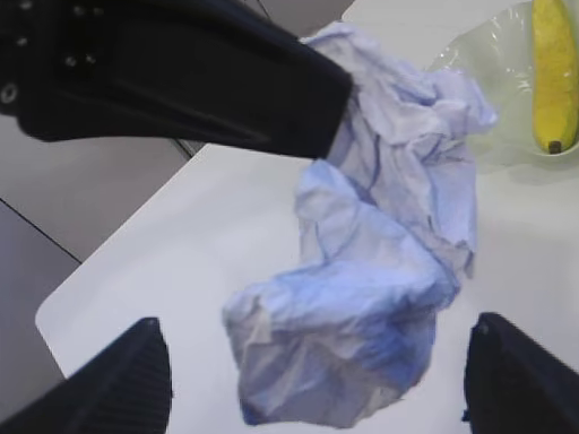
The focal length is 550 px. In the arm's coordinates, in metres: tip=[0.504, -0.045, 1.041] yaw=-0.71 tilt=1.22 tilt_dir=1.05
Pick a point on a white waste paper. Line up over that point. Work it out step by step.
White waste paper: at (333, 338)
Going straight down, the gripper lands at: (313, 331)
Offset right in the picture ≈ 0.011 m
Offset up in the picture ≈ -0.011 m
Picture right, in the arm's axes = (cos(yaw), sin(yaw)) = (cos(-0.71), sin(-0.71)) = (0.758, -0.652)
Picture up, in the arm's axes = (-sin(yaw), cos(yaw)) = (0.652, 0.758)
Move = offset right × picture right + offset up × picture up = 0.011 × (0.758, -0.652) + (-0.011) × (0.652, 0.758) = (0.001, -0.016) m
New position = tip + move = (0.504, -0.045) + (0.001, -0.016) = (0.505, -0.061) m
Length of the move = √(0.001² + (-0.016)²) = 0.016 m
Already lined up (within 0.02 m)? 0.016 < 0.02, so yes
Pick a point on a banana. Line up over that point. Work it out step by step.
Banana: at (556, 92)
Going straight down, the gripper lands at: (313, 331)
Offset right in the picture ≈ 0.115 m
Offset up in the picture ≈ 0.344 m
Picture right, in the arm's axes = (cos(yaw), sin(yaw)) = (cos(-0.71), sin(-0.71)) = (0.758, -0.652)
Picture up, in the arm's axes = (-sin(yaw), cos(yaw)) = (0.652, 0.758)
Move = offset right × picture right + offset up × picture up = 0.115 × (0.758, -0.652) + 0.344 × (0.652, 0.758) = (0.311, 0.186) m
New position = tip + move = (0.504, -0.045) + (0.311, 0.186) = (0.815, 0.141) m
Length of the move = √(0.311² + 0.186²) = 0.362 m
Already lined up (within 0.02 m)? 0.362 ≥ 0.02, so no
